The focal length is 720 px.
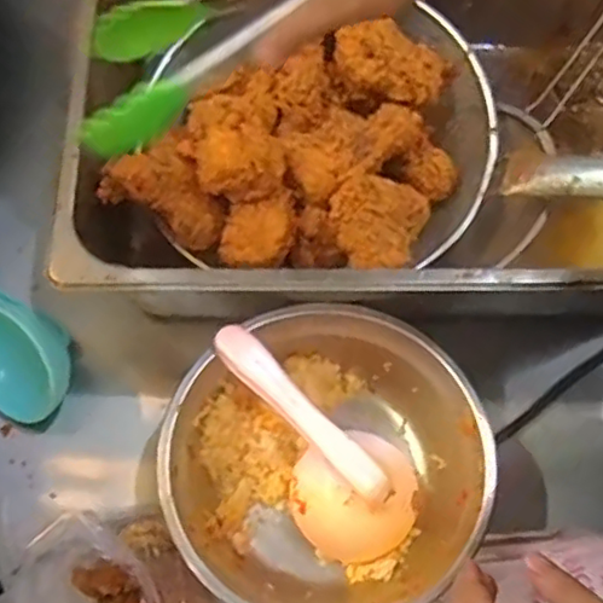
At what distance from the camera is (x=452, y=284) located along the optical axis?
0.49 meters

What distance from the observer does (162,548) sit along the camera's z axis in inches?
19.74

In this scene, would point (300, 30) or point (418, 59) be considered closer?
point (300, 30)

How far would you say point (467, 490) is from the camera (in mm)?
511

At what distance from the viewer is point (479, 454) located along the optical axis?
51.3 centimetres

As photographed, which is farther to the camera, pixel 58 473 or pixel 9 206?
pixel 9 206

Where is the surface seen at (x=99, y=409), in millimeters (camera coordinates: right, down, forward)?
(-172, 92, 610)

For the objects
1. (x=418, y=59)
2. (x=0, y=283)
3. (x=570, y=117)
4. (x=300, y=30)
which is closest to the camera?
(x=300, y=30)

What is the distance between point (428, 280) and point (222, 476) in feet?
0.73

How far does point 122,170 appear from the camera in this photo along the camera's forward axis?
543mm

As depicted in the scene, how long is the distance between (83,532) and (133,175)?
0.26 meters

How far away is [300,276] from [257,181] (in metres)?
0.10

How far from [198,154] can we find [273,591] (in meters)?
0.33

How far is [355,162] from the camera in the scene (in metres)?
0.58

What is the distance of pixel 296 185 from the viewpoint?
0.58 metres

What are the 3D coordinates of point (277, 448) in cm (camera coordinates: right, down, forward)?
(-1.9, 11.6, 56.5)

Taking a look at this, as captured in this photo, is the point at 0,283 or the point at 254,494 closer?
the point at 254,494

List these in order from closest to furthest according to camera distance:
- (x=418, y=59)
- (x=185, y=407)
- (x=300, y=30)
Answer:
(x=300, y=30), (x=185, y=407), (x=418, y=59)

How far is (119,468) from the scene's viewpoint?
580mm

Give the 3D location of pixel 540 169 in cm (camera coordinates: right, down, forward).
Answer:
(18.0, -9.9, 54.7)

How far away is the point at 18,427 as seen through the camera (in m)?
0.58

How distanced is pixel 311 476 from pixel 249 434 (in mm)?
65

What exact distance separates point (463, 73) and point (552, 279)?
22.4 centimetres
